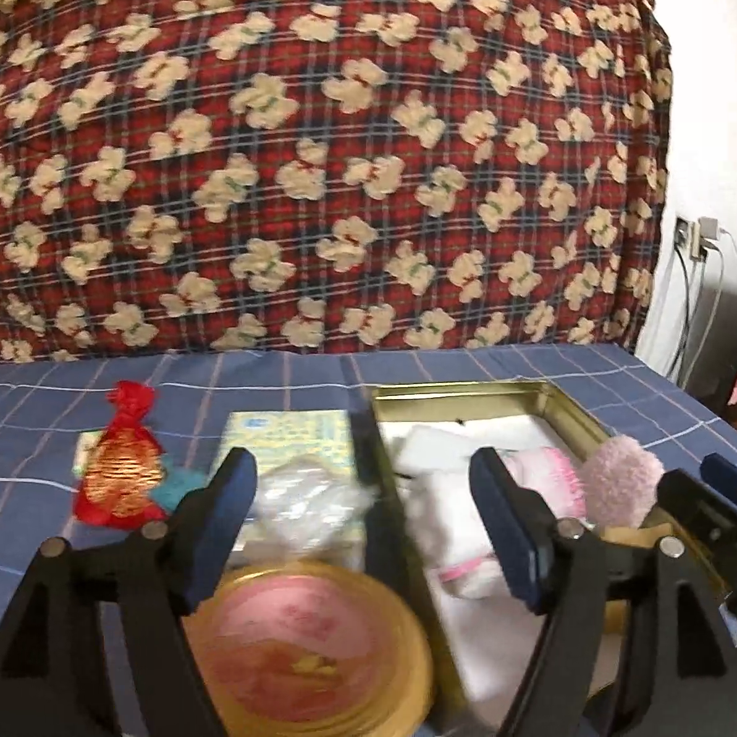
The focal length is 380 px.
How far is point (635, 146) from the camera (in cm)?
48.4
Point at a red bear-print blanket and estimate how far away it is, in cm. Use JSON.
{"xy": [273, 151], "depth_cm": 39.1}
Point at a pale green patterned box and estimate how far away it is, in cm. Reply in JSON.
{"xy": [292, 435], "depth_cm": 25.6}
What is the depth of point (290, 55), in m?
0.340
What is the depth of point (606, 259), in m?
0.564
